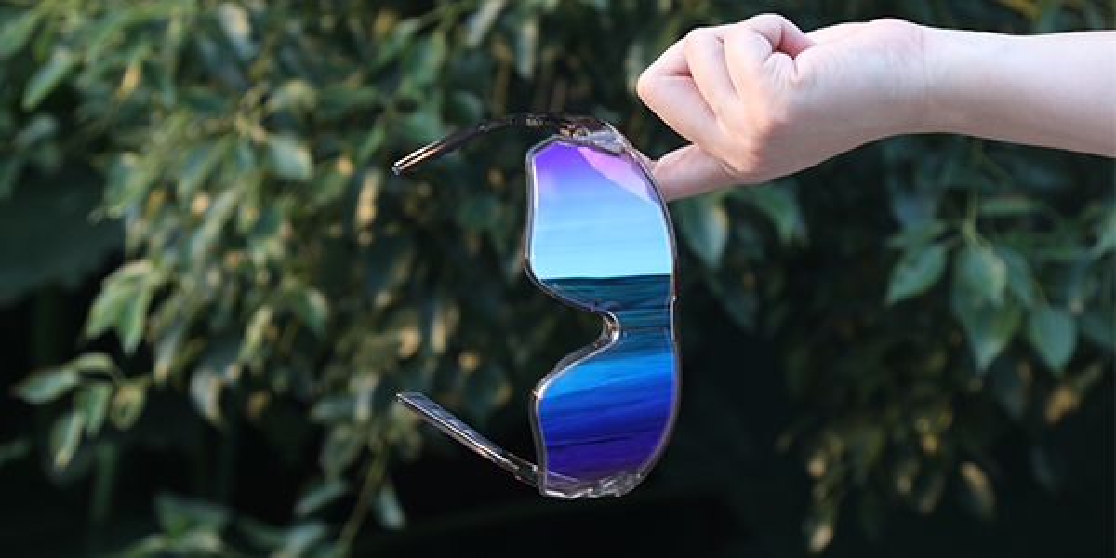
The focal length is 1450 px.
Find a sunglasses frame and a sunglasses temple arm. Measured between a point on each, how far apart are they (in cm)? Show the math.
Sunglasses frame: pixel (609, 333), depth ≈ 50.9 cm
Sunglasses temple arm: pixel (482, 129), depth ≈ 53.5 cm
Offset across the image ≈ 8.7 cm
Depth offset = 53.5 − 50.9 = 2.6 cm
Straight-line distance = √(offset across the image² + depth offset²) = √(8.7² + 2.6²) = 9.1 cm
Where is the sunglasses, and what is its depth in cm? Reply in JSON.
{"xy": [597, 278], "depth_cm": 50.2}
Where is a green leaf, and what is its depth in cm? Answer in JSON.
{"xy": [984, 326], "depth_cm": 84.5}
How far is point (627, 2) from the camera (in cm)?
87.9
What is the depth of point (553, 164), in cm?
51.5
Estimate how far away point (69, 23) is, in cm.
92.3
